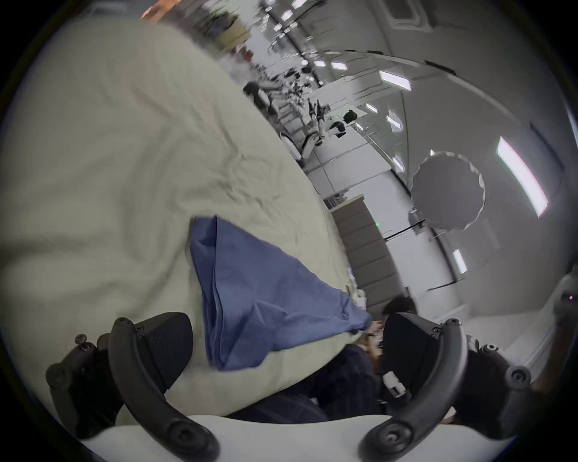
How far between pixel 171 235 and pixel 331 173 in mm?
3701

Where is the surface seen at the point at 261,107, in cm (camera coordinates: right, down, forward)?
(-60.7, -271.3, 305.5)

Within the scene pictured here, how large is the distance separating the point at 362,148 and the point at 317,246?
3620 mm

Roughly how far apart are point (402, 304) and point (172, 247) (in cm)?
101.8

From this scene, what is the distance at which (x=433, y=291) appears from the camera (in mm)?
5080

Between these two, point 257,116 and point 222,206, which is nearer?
point 222,206

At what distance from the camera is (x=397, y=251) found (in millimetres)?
6556

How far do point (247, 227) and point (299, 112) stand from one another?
4.039 m

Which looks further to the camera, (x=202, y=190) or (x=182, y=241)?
(x=202, y=190)

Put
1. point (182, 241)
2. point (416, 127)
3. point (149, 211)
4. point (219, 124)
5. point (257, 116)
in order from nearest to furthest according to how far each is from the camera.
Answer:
point (149, 211), point (182, 241), point (219, 124), point (257, 116), point (416, 127)

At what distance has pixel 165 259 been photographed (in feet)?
0.417

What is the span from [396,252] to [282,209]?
305.81 inches

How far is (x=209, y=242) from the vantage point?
0.178 meters

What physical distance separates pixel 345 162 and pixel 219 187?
12.131ft

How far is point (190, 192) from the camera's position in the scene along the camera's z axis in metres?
0.187

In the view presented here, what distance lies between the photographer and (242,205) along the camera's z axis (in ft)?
0.939

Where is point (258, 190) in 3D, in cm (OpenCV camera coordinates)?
(-6.9, -9.1, 36.8)

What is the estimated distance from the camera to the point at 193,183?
19.6 centimetres

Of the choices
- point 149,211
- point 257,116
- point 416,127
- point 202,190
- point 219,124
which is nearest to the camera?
point 149,211

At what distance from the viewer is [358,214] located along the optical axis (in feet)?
4.960

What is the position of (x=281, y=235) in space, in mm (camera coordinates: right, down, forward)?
(-17, 7, 384)

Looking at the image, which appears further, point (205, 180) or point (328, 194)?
point (328, 194)

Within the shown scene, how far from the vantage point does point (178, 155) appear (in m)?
0.185
